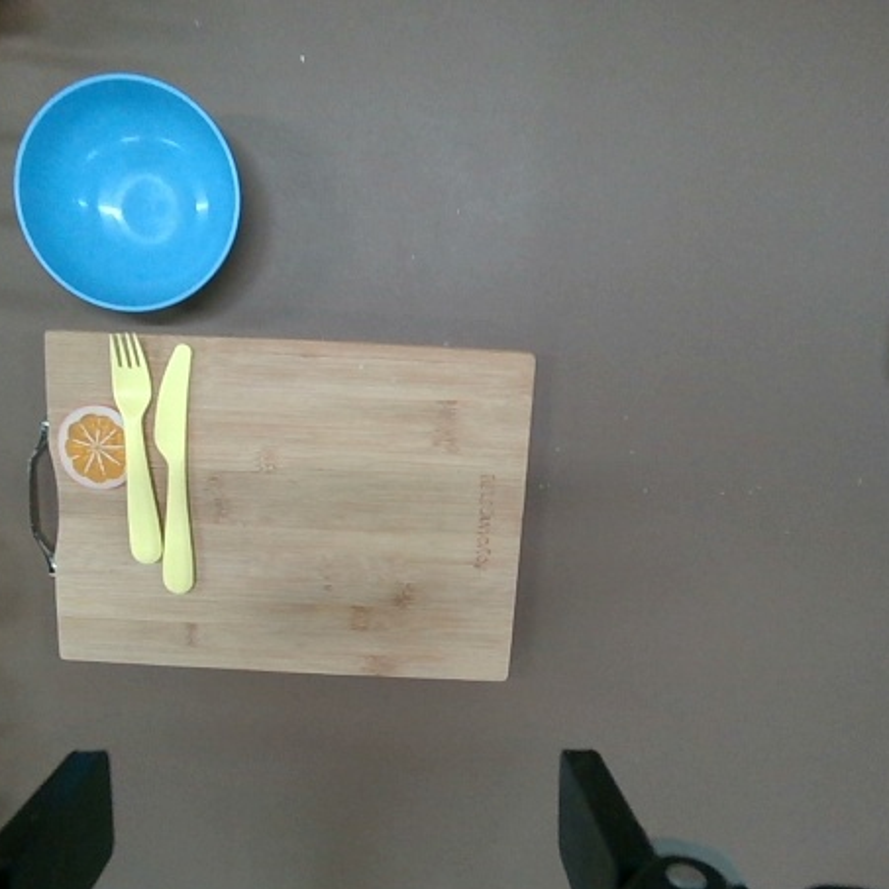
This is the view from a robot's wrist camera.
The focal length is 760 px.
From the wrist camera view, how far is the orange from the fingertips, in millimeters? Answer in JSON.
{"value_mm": 409}
